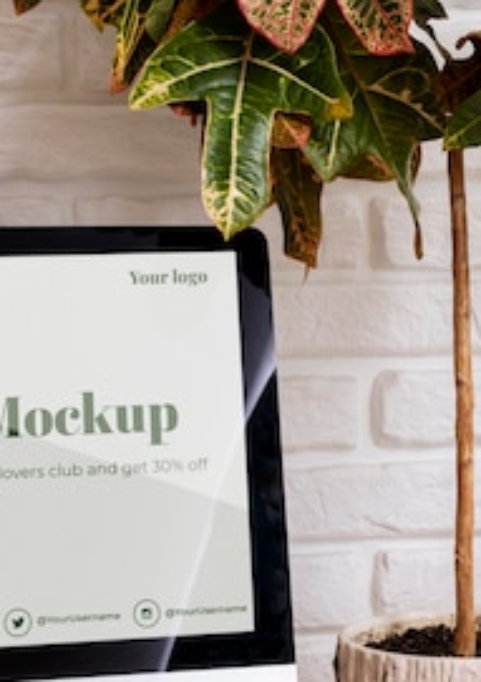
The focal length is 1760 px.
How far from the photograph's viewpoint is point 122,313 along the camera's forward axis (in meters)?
1.35

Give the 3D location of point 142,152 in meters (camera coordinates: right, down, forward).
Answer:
(-0.08, -0.16, 1.52)

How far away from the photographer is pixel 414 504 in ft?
5.18

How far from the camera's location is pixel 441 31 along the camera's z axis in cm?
156

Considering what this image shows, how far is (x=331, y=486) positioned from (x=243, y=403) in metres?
0.24

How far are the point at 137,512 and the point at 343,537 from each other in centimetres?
30

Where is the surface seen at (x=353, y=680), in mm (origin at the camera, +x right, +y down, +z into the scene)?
(83, 248, 1290)

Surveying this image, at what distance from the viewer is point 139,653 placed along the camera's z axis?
1.30 meters

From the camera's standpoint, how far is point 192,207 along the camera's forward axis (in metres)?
1.53

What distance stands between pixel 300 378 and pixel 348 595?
7.8 inches

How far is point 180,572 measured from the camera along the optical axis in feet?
4.33

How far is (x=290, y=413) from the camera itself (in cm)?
155

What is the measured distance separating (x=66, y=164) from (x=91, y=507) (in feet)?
1.09

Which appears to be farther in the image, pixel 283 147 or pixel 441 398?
pixel 441 398

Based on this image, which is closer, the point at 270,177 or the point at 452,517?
the point at 270,177

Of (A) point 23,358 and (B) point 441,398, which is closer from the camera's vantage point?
(A) point 23,358

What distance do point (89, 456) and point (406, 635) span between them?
0.29 metres

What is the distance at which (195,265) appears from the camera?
4.47ft

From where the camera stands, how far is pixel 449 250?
157cm

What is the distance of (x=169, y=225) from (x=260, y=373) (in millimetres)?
184

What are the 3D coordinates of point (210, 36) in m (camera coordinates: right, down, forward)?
(-0.02, -0.20, 1.18)
